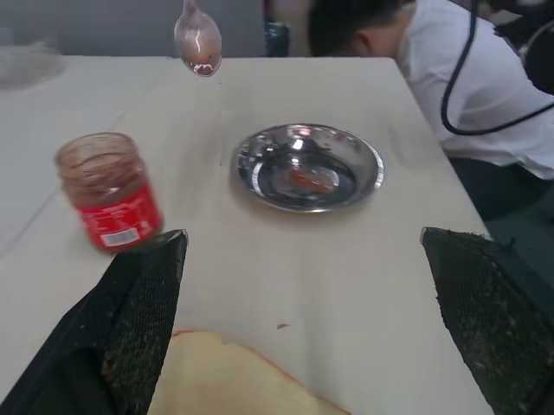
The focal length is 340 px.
What is the Euclidean distance between the surface at (506, 354) and the surface at (320, 120)? -> 38.5 cm
Checking: how far is the surface at (357, 13) from my camera right now? -> 78.0 cm
Need to know how much deeper the surface at (320, 120) is than the surface at (5, 226). -> 12.8 cm
Is it the case that the surface at (506, 354) lies farther from the camera than the surface at (315, 304)? Return a boolean. -> false
